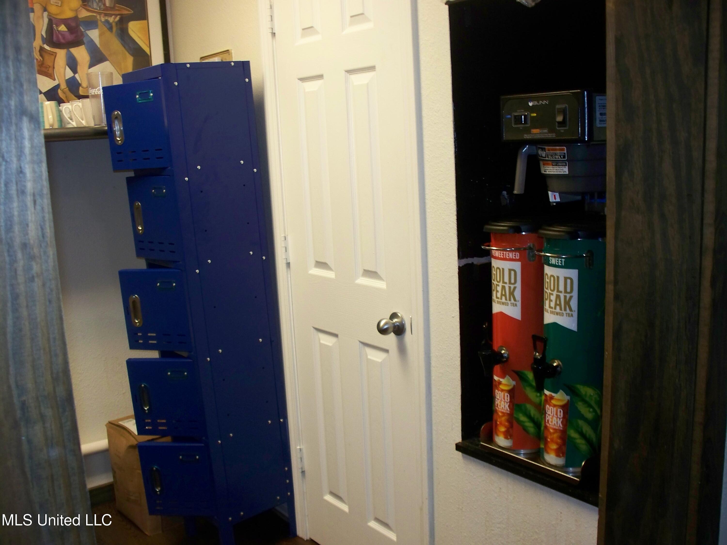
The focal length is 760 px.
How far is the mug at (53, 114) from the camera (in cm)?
257.5
